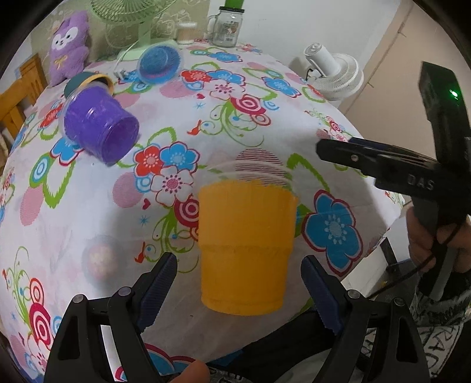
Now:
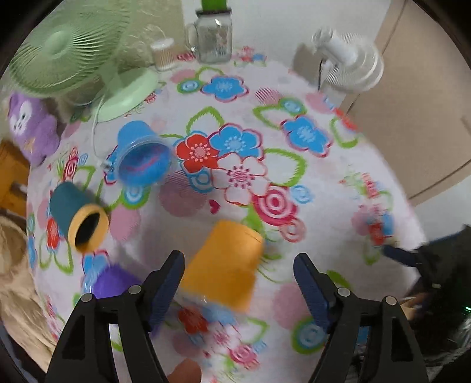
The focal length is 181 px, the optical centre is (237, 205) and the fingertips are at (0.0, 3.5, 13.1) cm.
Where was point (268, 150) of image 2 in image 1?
[249, 83]
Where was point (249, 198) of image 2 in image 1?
[228, 98]
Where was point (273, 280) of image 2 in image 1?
[240, 142]
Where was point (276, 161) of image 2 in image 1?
[253, 88]
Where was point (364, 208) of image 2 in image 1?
[328, 132]
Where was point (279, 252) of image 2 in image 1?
[248, 126]
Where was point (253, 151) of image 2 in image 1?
[237, 81]
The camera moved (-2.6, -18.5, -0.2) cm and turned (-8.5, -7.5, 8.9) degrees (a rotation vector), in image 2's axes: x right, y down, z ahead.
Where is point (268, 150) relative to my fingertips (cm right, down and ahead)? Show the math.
Same point in image 1: (249, 83)
Lens distortion: too large to triangulate
Depth: about 23.6 cm
Right of the camera: about 4.2 cm
Down from the camera: about -7.5 cm
Offset = (right, down, depth) - fingertips = (4.2, -7.5, 23.6) - (0.0, 3.5, 13.1) = (4.2, -11.0, 10.5) cm
Between the fingers? no
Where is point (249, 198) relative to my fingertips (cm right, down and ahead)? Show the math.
Same point in image 1: (228, 98)
Lens distortion: too large to triangulate
Depth: about 21.5 cm
Right of the camera = (x - centre x) * depth / focal length = (249 - 237) * 21.5 / 181 = 1.4 cm
Down from the camera = (y - centre y) * depth / focal length = (198 - 205) * 21.5 / 181 = -0.8 cm
Offset = (right, down, depth) - fingertips = (1.4, -0.8, 21.5) - (0.0, 3.5, 13.1) = (1.4, -4.3, 8.4) cm
Between the fingers? no
